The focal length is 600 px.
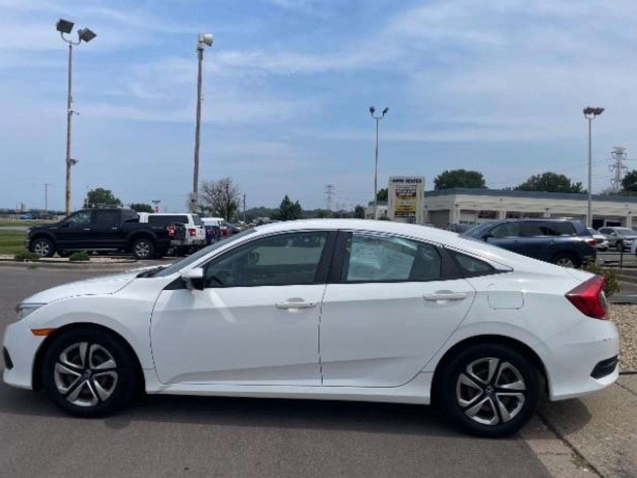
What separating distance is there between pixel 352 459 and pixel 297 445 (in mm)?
441

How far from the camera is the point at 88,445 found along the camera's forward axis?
4.22 m

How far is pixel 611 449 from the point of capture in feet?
14.0

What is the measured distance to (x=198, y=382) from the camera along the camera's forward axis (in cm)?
460

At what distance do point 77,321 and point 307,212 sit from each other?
50.3 metres

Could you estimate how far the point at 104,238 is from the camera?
21588 mm

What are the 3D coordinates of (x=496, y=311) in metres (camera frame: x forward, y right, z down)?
(4.42, 1.31, 0.53)

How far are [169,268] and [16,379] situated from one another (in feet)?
4.80

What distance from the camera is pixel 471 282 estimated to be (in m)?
4.54

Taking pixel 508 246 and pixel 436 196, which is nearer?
pixel 508 246

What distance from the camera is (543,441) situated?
4.48m

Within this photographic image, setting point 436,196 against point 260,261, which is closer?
point 260,261

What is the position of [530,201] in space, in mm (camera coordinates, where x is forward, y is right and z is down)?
(67172, 23559, -4161)

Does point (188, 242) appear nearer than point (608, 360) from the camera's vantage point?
No

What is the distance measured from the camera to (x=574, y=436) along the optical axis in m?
4.50

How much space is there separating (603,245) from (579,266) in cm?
693

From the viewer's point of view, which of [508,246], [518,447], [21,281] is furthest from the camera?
[508,246]

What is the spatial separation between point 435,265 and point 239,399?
210 centimetres

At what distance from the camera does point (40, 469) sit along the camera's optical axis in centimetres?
383

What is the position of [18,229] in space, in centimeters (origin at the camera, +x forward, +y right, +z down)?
(5186, -2592, -80)

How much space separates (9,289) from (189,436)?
9474mm

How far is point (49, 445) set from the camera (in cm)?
420

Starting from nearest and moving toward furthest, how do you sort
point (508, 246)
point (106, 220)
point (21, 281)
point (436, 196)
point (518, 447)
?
point (518, 447) < point (21, 281) < point (508, 246) < point (106, 220) < point (436, 196)
